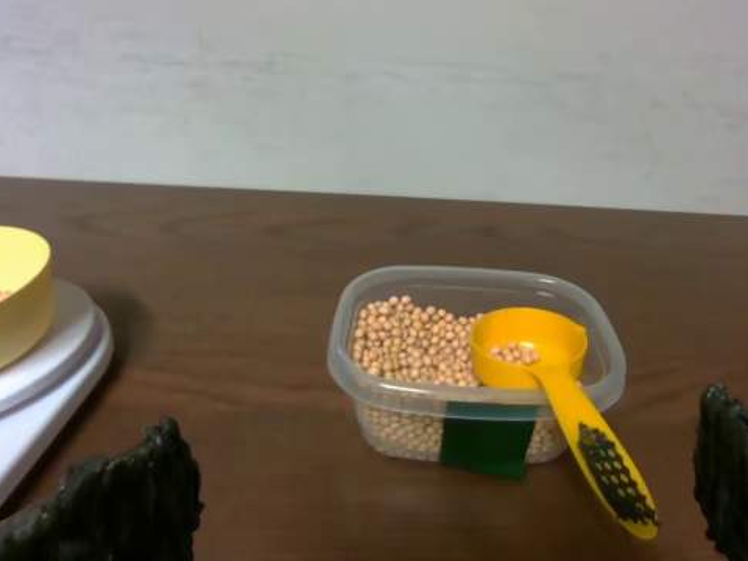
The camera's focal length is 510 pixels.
For alignment with the green label located at [483, 440], what lateral step should the arm take?
A) right by 2.8 cm B) left by 2.8 cm
Answer: A)
For alignment with the white scale located at [13, 388], what lateral step should the arm take?
A) right by 22.6 cm B) left by 22.6 cm
Answer: B)
For alignment with the yellow scoop located at [549, 374], what lateral step should the arm take?
A) left by 5.8 cm B) right by 5.8 cm
Answer: B)
Would a 9 cm advance of the TCP along its approach vector fall short of the white scale located at [13, 388]?
A) Yes B) No
Answer: A)
How far is the yellow scoop located at [549, 374] from me, looking through this camera?
A) 12.5 cm B) 24.7 cm
Answer: B)
